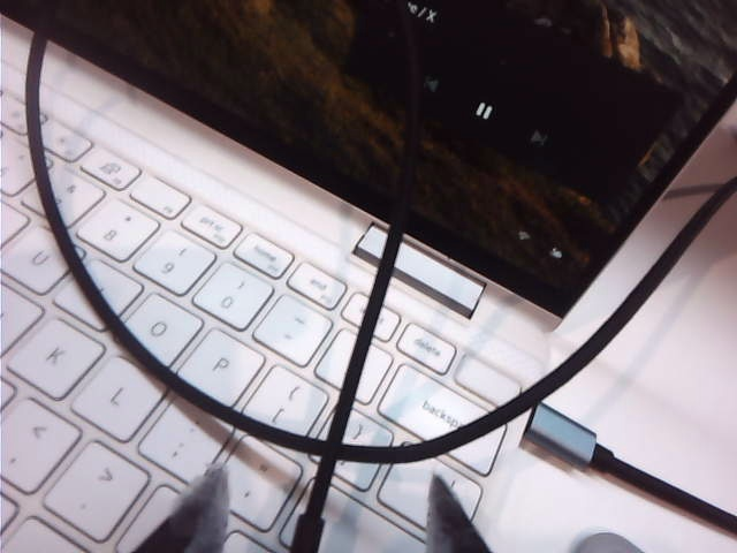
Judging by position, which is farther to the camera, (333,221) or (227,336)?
(333,221)

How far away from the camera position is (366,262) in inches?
6.16

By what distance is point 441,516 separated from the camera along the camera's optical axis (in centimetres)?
8.6

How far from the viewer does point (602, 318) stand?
0.171 metres

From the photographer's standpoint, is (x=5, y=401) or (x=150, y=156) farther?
(x=150, y=156)

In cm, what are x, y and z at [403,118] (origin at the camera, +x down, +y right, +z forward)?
(-4.3, 0.8, 14.6)

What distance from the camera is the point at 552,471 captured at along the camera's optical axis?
14.2cm

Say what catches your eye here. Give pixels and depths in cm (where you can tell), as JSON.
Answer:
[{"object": "laptop keyboard", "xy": [139, 289], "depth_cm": 13.9}, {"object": "charger plug", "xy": [308, 533]}]

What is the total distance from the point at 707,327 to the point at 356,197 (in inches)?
4.92

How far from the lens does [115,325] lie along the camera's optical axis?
13.3 cm

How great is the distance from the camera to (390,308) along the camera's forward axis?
15.0 centimetres

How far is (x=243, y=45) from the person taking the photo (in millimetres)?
153

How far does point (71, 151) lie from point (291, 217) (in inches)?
2.70

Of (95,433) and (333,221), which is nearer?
(95,433)

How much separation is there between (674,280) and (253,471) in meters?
0.153

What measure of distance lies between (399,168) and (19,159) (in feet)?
0.365

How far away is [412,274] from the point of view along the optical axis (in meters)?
0.157

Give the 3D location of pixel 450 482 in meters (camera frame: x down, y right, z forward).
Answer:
(0.051, 0.018, 0.129)
